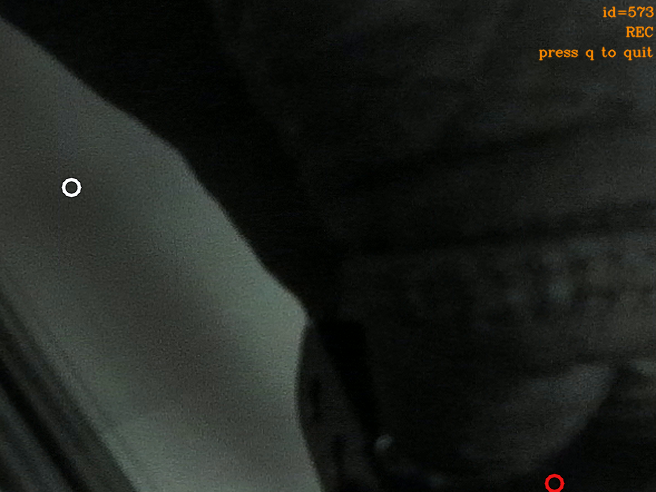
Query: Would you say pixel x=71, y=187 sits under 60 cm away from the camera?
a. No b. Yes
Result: b
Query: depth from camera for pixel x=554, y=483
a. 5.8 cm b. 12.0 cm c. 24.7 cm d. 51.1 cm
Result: b
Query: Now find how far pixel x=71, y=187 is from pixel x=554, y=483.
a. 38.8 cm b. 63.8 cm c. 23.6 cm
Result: a
